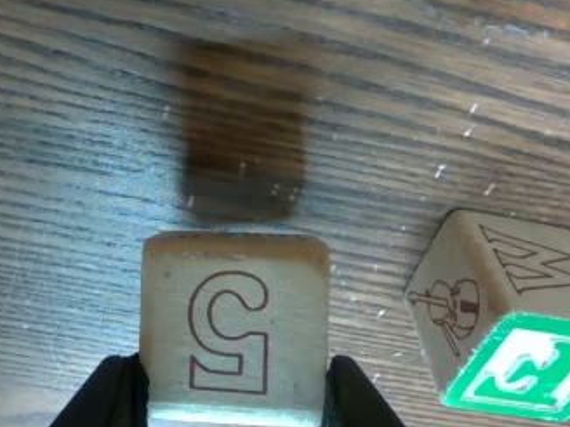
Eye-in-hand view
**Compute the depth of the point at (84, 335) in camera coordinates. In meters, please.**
0.148 meters

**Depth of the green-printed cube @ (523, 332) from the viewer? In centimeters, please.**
11.1 centimeters

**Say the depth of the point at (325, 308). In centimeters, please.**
9.4 centimeters

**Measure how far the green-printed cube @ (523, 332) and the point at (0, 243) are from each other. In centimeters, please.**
11.2 centimeters

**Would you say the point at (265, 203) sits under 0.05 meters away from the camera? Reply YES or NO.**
NO

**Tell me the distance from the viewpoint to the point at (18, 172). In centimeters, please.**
11.4 centimeters

